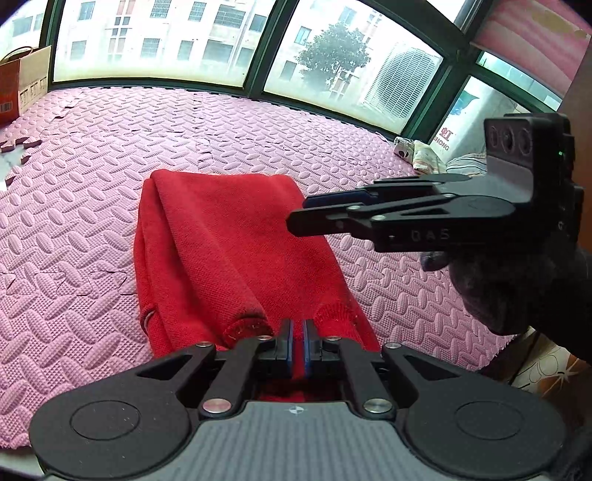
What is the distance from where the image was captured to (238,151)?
393 mm

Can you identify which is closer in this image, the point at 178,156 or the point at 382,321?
the point at 382,321

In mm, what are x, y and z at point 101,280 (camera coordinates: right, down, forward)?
(-154, 15, 176)

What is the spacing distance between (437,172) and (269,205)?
25.43 inches

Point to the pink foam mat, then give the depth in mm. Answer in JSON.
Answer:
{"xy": [93, 155], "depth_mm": 272}

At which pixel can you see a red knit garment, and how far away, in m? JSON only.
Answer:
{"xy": [237, 252], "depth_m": 0.184}

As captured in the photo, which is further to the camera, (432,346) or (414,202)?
(432,346)

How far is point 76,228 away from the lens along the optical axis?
0.195 m

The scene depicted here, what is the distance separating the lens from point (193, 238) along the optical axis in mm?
159

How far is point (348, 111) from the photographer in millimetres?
808

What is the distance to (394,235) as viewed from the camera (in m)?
0.138

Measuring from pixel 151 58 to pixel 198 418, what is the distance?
30.87 inches

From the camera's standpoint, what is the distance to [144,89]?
47.7 centimetres

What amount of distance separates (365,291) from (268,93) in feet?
2.175

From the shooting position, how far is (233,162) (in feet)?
1.194

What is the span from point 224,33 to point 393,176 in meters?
0.566

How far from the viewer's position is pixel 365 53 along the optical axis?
0.648 metres

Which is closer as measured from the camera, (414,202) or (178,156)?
(414,202)

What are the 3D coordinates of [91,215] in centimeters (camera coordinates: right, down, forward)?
(-20.2, -4.4, 21.1)
